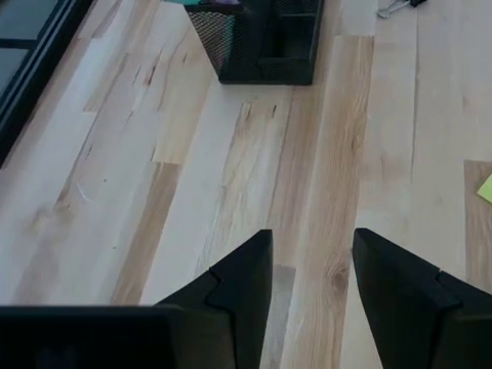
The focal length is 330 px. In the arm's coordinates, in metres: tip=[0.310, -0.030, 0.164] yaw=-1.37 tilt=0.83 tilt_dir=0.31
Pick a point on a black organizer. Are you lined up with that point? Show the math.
Black organizer: pixel (258, 34)
Going straight down, the gripper lands at: (327, 311)
Error right in the image ≈ -0.050 m
Error up in the image ≈ 0.248 m
Image right, in the arm's axes = (cos(yaw), sin(yaw)) = (cos(-1.37), sin(-1.37)) = (0.199, -0.980)
Image up, in the arm's axes = (-sin(yaw), cos(yaw)) = (0.980, 0.199)
Move = error right × image right + error up × image up = -0.050 × (0.199, -0.980) + 0.248 × (0.980, 0.199) = (0.233, 0.098) m
Target = tip + move = (0.310, -0.030) + (0.233, 0.098) = (0.543, 0.068) m
Length of the move = √(0.233² + 0.098²) = 0.253 m
Lined up (within 0.02 m)? 0.253 ≥ 0.02, so no
